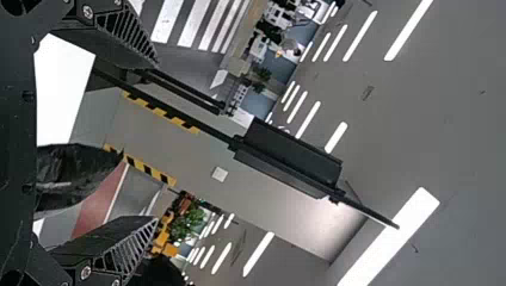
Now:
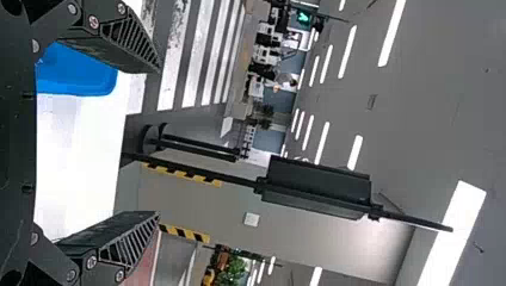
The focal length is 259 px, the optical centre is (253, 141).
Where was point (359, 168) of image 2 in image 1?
[335, 152]
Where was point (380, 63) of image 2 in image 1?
[387, 57]
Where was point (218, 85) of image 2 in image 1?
[221, 34]
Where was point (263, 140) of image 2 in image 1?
[252, 103]
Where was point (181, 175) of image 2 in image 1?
[161, 114]
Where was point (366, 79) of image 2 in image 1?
[369, 69]
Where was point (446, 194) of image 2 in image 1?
[405, 196]
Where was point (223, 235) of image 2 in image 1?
[190, 183]
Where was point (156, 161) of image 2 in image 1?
[138, 93]
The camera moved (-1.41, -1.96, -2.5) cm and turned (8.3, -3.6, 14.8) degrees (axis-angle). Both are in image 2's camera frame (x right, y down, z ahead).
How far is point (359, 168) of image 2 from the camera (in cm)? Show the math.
In image 1: (335, 152)
Lens distortion: small
With the camera's turn undone = (335, 152) rotated by (-8.3, 3.6, -14.8) degrees = (359, 166)
Parallax in y = 166 - 168 = -2 px, too small to triangulate
Depth by eye ≈ 397.7 cm
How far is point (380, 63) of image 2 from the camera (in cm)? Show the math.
In image 1: (387, 57)
Lens distortion: small
With the camera's turn undone = (387, 57) rotated by (-8.3, 3.6, -14.8) degrees = (380, 62)
Parallax in y = 62 - 63 = -1 px, too small to triangulate
Depth by eye ≈ 410.4 cm
